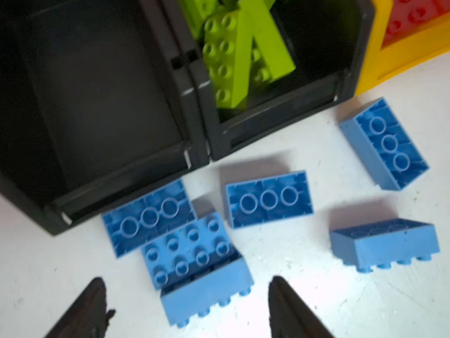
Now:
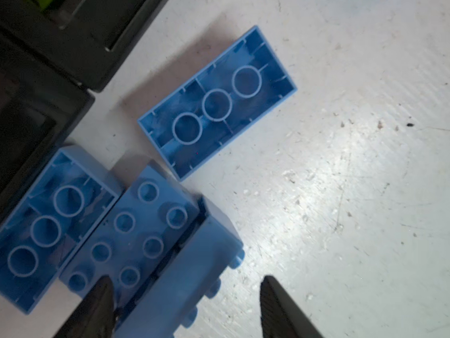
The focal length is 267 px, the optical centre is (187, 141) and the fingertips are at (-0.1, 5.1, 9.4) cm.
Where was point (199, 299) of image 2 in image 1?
[214, 304]
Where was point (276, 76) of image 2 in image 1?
[305, 201]
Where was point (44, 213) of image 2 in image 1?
[153, 207]
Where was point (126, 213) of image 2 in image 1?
[196, 231]
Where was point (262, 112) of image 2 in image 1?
[290, 216]
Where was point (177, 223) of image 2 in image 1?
[221, 252]
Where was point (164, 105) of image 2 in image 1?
[242, 185]
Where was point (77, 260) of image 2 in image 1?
[159, 242]
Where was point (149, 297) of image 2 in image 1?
[185, 288]
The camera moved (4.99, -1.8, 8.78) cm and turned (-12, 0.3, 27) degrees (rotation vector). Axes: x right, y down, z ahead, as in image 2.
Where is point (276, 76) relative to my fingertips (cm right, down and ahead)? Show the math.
Match in image 1: (305, 201)
Lens distortion: small, but non-square pixels can throw off triangulation
Depth ≈ 11.8 cm
Right of the camera ≈ 3.9 cm
Down from the camera ≈ -2.7 cm
From the fingertips = (right, down, depth) - fingertips = (3.9, -2.7, 11.8) - (-0.1, 5.1, 9.4) = (4.0, -7.8, 2.4) cm
Would closing now pinch that exact spot? no
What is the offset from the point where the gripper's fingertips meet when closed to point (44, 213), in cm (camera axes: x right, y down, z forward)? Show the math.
Match in image 1: (153, 207)
Lens distortion: small
Without the rotation = (153, 207) rotated by (12, -0.3, -27) degrees = (173, 160)
Shift in x = 173 - 44 = 129 px
Pixels from centre = 173 - 187 = -14 px
Depth = (focal length * move right - pixels from centre * move ahead) / shift = (267 * 4.99 - (-14) * 8.78) / 129 = (1332.33 - (-122.92)) / 129 = 1455.25 / 129 = 11.3 cm
Right of the camera ≈ -6.1 cm
Down from the camera ≈ 2.8 cm
From the fingertips = (right, down, depth) - fingertips = (-6.1, 2.8, 11.3) - (-0.1, 5.1, 9.4) = (-6.0, -2.3, 1.9) cm
Would closing now pinch that exact spot? no
